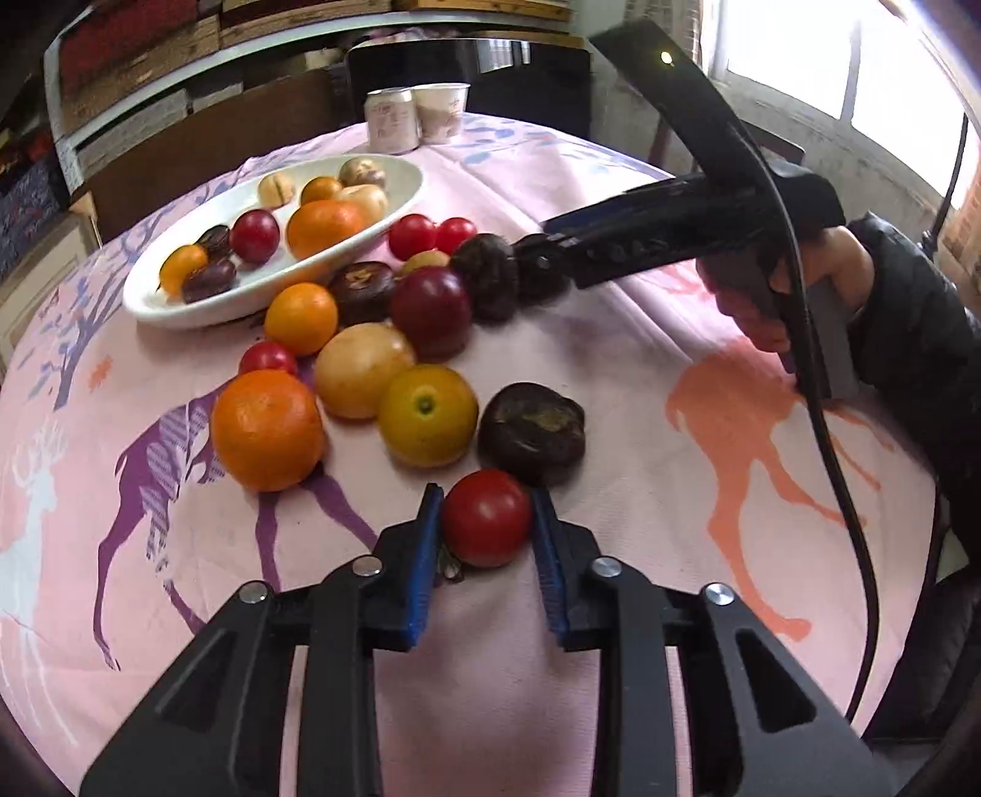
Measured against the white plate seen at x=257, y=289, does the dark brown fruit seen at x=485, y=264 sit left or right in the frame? right
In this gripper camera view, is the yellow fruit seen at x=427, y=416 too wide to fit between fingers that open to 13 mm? yes
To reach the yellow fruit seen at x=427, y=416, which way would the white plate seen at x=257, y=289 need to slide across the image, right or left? right
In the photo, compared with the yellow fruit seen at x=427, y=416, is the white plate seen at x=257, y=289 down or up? up
